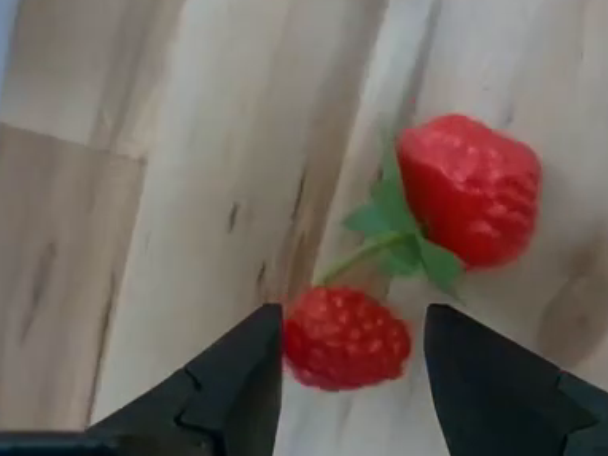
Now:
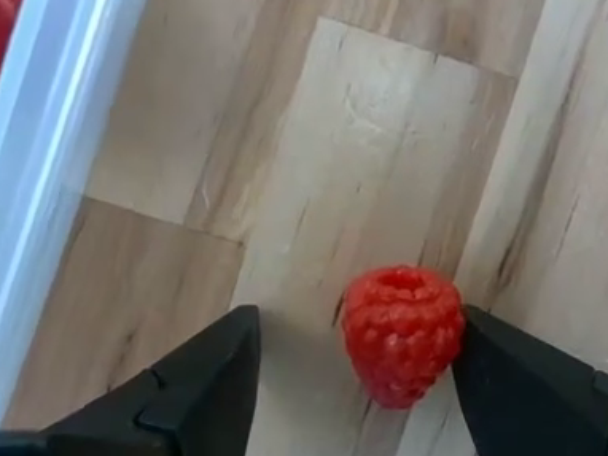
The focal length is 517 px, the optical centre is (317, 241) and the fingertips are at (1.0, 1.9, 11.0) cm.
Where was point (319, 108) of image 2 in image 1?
[204, 31]
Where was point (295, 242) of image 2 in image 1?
[189, 159]
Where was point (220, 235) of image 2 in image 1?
[123, 154]
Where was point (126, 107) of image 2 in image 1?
[28, 39]
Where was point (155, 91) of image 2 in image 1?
[53, 22]
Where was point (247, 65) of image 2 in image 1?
out of view
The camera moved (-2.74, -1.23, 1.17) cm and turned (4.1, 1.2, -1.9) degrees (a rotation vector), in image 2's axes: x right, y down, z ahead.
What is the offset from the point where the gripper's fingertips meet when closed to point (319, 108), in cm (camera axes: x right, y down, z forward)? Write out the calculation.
In image 1: (204, 31)
Lens distortion: small
Corrected for the turn = (204, 31) rotated by (-4.1, -1.2, 1.9) degrees = (202, 68)
Shift in x = 202 − 319 = -117 px
Pixels from centre = 202 − 317 = -115 px
Depth = (focal length × move right − pixels from centre × move ahead) / shift = (517 × (-2.74) − (-115) × 1.17) / (-117) = (-1416.58 − (-134.55)) / (-117) = -1282.03 / (-117) = 11.0 cm
Right of the camera = (x − centre x) × depth / focal length = (319 − 317) × 11.0 / 517 = 0.0 cm
Down from the camera = (y − centre y) × depth / focal length = (108 − 241) × 11.0 / 517 = -2.8 cm
Offset = (right, down, depth) − fingertips = (0.0, -2.8, 11.0) − (1.0, 1.9, 11.0) = (-1.0, -4.7, 0.0) cm
Between the fingers? no
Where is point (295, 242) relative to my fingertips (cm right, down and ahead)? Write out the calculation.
In image 1: (189, 159)
Lens distortion: small
Corrected for the turn = (189, 159) rotated by (-4.1, -1.2, 1.9) degrees = (181, 192)
Shift in x = 181 − 295 = -114 px
Pixels from centre = 181 − 317 = -136 px
Depth = (focal length × move right − pixels from centre × move ahead) / shift = (517 × (-2.74) − (-136) × 1.17) / (-114) = (-1416.58 − (-159.12)) / (-114) = -1257.46 / (-114) = 11.0 cm
Right of the camera = (x − centre x) × depth / focal length = (295 − 317) × 11.0 / 517 = -0.5 cm
Down from the camera = (y − centre y) × depth / focal length = (242 − 241) × 11.0 / 517 = 0.0 cm
Offset = (right, down, depth) − fingertips = (-0.5, 0.0, 11.0) − (1.0, 1.9, 11.0) = (-1.5, -1.9, 0.0) cm
Between the fingers? maybe
